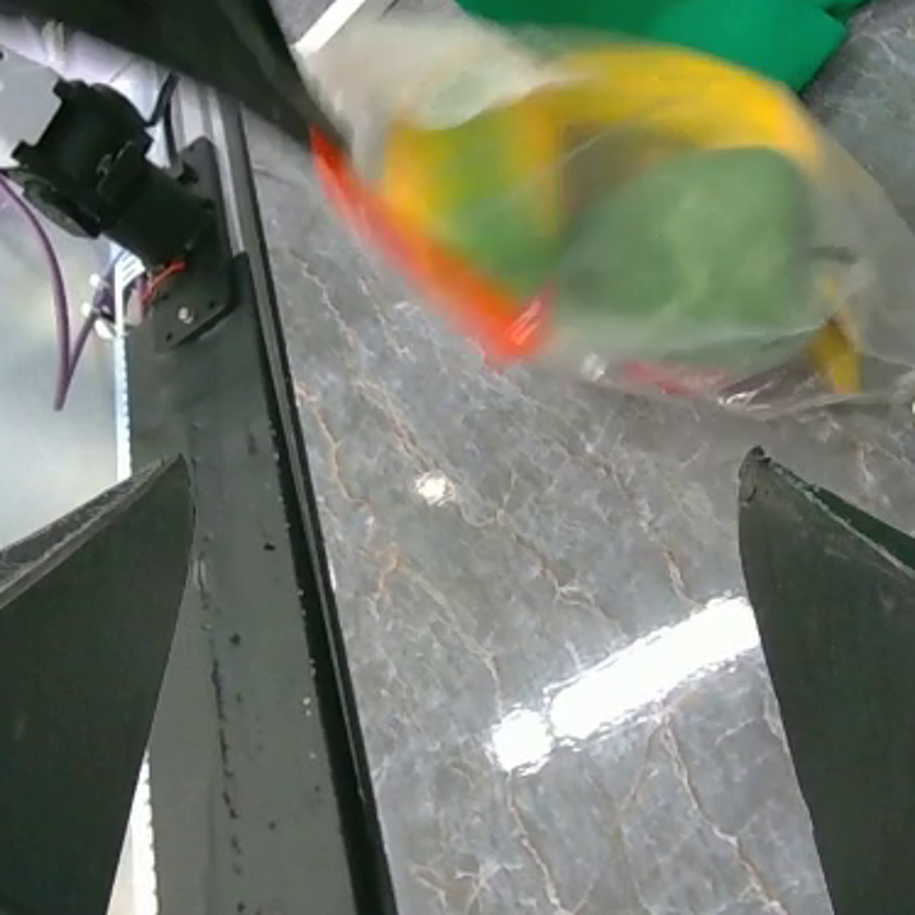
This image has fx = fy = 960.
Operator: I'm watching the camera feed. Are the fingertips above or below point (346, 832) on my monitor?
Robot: above
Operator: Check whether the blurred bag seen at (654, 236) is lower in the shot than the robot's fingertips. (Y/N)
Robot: N
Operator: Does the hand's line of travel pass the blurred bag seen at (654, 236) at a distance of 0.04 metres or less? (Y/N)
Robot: N
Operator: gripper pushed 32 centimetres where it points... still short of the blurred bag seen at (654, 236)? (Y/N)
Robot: N
